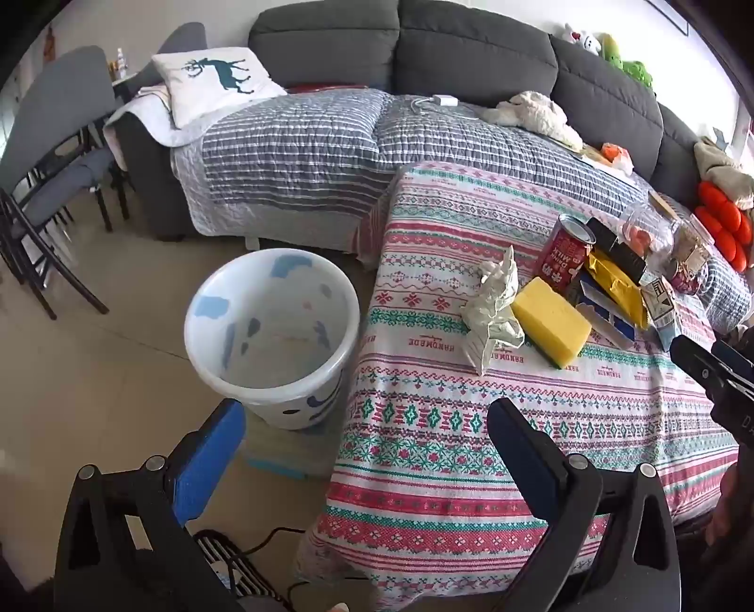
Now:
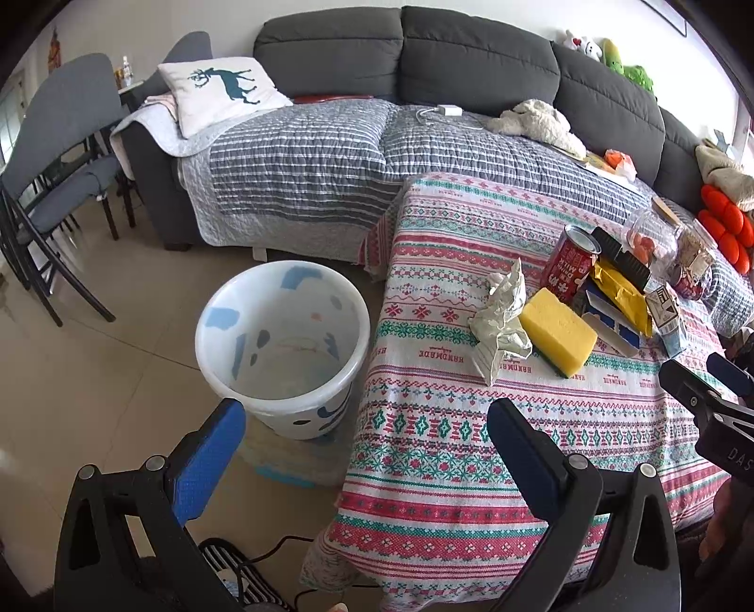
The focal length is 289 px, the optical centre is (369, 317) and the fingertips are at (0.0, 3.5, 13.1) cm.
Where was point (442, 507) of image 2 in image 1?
[432, 499]
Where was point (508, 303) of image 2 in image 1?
[500, 291]
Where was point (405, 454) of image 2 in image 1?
[393, 444]
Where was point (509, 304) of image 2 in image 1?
[501, 292]
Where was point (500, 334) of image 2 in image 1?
[491, 323]
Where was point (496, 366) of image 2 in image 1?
[488, 355]
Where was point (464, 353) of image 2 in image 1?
[455, 342]
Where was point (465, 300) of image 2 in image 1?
[457, 288]
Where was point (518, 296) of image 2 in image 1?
[510, 284]
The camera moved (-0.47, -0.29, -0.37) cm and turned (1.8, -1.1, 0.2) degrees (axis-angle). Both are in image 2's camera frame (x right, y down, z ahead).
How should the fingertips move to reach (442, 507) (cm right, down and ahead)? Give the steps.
Same point in image 1: (432, 499)
Lens distortion: too large to triangulate
Depth by eye ≈ 16.6 cm
Right of the camera ≈ 5.2 cm
Down from the camera ≈ 13.3 cm
Offset = (right, down, depth) - fingertips = (5.2, 13.3, 16.6) - (0.0, 3.5, 13.1) = (5.2, 9.8, 3.5) cm
Between the fingers? no
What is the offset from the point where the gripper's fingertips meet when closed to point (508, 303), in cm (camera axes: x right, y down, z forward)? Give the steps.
Same point in image 1: (500, 291)
Lens distortion: small
Without the rotation = (500, 291) rotated by (-1.8, 1.1, -0.2) degrees = (506, 299)
Disparity in y = 299 - 303 = -4 px, too small to triangulate
Depth by eye ≈ 21.3 cm
Right of the camera ≈ 11.2 cm
Down from the camera ≈ -1.1 cm
Offset = (right, down, depth) - fingertips = (11.2, -1.1, 21.3) - (0.0, 3.5, 13.1) = (11.2, -4.6, 8.2) cm
Between the fingers? no
